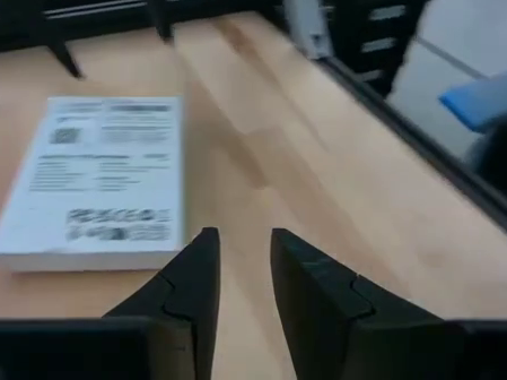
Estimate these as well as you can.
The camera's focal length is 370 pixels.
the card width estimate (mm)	87
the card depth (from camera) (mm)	186
